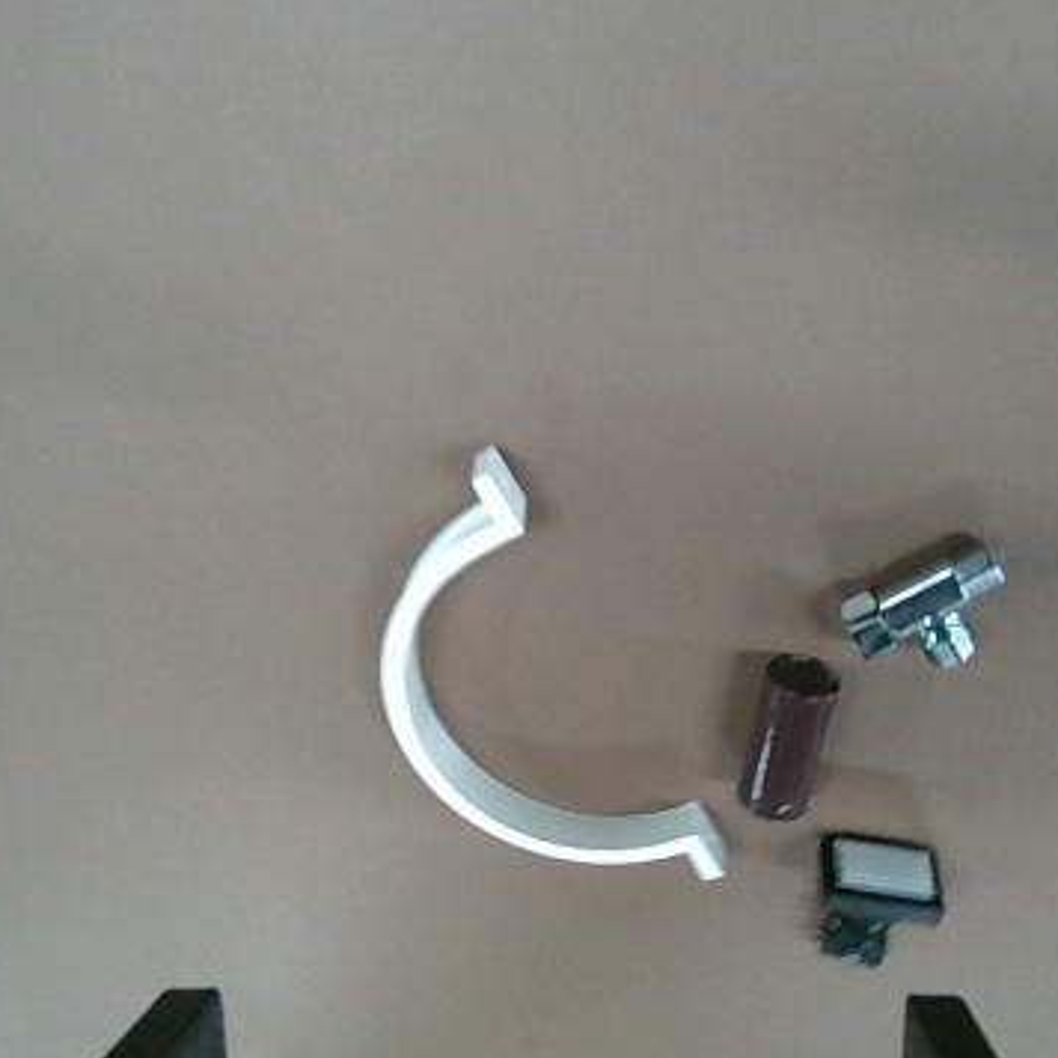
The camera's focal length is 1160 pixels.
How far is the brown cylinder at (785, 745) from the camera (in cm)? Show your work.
Real size: about 6.8 cm
Endpoints: (768, 819), (807, 654)
Apparent size = sqrt((807 - 768)^2 + (819 - 654)^2) = 170 px
Distance from the camera = focal length * real size / apparent size = 1160 * 6.8 / 170 = 46.4 cm
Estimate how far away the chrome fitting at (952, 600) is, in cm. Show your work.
Real size: about 5.7 cm
Endpoints: (860, 647), (1003, 575)
Apparent size = sqrt((1003 - 860)^2 + (647 - 575)^2) = 160 px
Distance from the camera = focal length * real size / apparent size = 1160 * 5.7 / 160 = 41.3 cm
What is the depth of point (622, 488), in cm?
42.3
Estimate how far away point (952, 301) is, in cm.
38.4
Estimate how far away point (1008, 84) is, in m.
0.352
